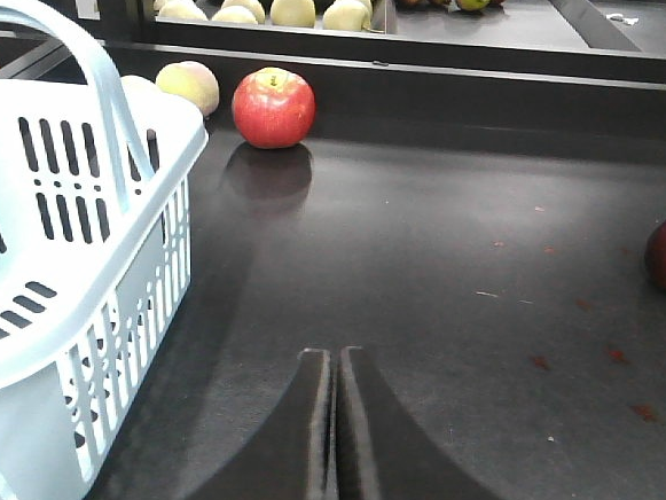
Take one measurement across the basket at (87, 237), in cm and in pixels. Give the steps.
Physical span: about 24.2 cm
Opposite edges: (87, 33), (87, 492)
Span in the image = 492 - 33 = 459 px
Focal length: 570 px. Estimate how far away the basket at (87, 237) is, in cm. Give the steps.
Distance from the camera = focal length * physical span / span in the image = 570 * 24.2 / 459 = 30.1 cm
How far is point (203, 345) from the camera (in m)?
0.428
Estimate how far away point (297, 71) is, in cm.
76.1
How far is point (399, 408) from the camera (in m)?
0.090
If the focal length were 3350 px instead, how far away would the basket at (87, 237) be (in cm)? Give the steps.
Distance from the camera = focal length * physical span / span in the image = 3350 * 24.2 / 459 = 176.6 cm
